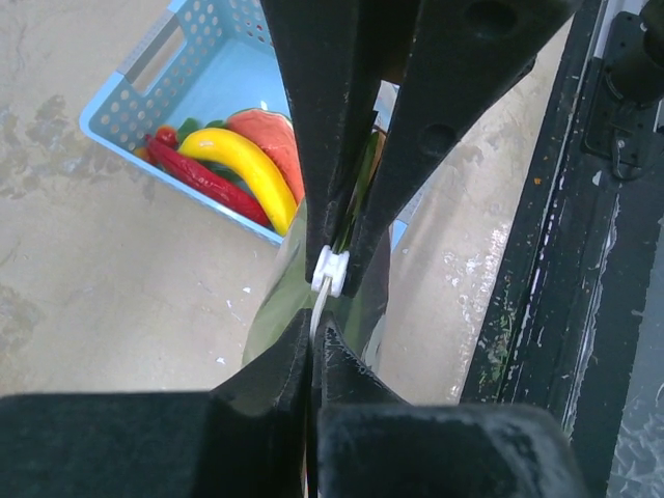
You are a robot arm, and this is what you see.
What's the distance to the point at x=197, y=198 from the camera position in m? Digits only.
0.338
From where the camera stands, is the point at x=646, y=39 or the point at x=367, y=324 closer?
point at x=367, y=324
What is the depth value of the point at x=535, y=155 in m? Digits only.
0.449
What is the true 3D distance from the point at x=623, y=191 to the point at x=197, y=198 in m? Digits only.
0.438
